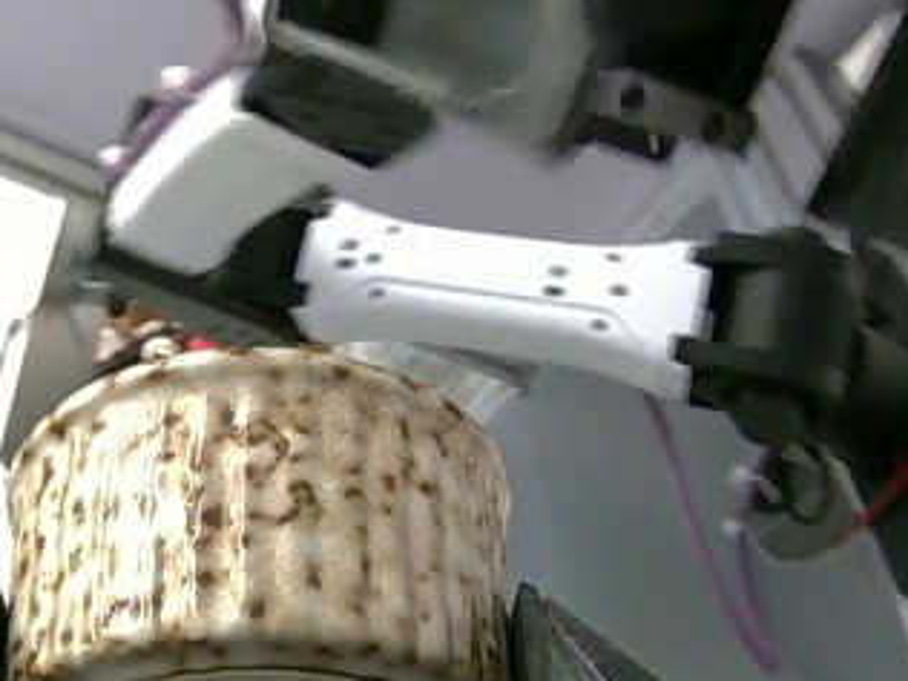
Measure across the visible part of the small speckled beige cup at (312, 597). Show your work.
True size ~ 5.9 cm
Opposite edges: (12, 597), (498, 597)
Apparent size = 498 - 12 = 486 px
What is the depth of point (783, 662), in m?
0.602
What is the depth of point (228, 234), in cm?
50.9
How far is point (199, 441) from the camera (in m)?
0.131
